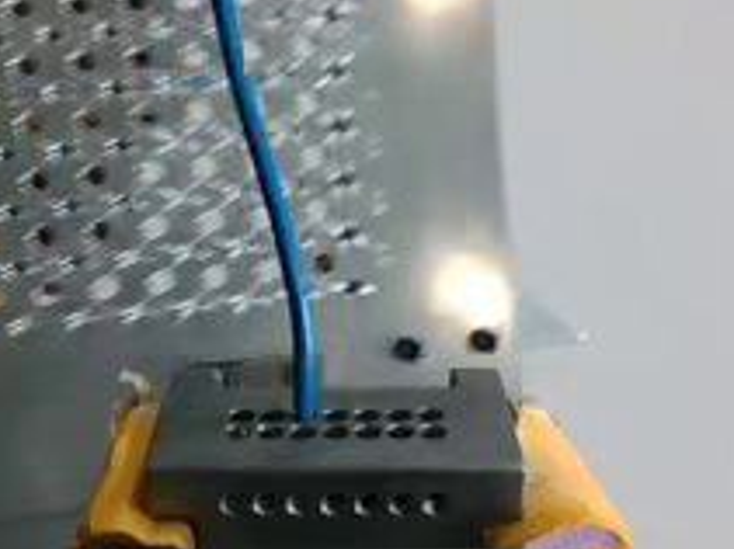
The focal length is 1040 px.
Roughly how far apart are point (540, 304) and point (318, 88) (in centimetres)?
12.3

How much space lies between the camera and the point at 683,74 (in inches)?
16.81

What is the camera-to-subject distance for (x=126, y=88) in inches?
14.65

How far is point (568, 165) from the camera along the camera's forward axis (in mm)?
420

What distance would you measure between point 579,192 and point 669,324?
0.219ft

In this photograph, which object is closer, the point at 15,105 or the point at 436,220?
the point at 15,105

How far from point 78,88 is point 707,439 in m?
0.287

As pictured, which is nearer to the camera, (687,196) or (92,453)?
(92,453)

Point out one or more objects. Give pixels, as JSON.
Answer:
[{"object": "dark grey connector", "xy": [339, 443]}, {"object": "blue cable", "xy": [269, 185]}]

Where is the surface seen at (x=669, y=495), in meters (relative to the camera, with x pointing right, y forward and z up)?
(0.126, 0.441, -0.092)

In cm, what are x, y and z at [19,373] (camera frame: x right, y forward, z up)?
(-12.3, 36.5, -3.5)

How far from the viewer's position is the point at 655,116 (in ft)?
1.397

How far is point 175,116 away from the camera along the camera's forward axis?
0.376 metres

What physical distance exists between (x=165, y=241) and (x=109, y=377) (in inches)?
2.08

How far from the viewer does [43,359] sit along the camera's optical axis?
36.7 cm

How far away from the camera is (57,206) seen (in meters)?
0.368

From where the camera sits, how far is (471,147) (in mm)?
397

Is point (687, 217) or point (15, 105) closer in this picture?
point (15, 105)
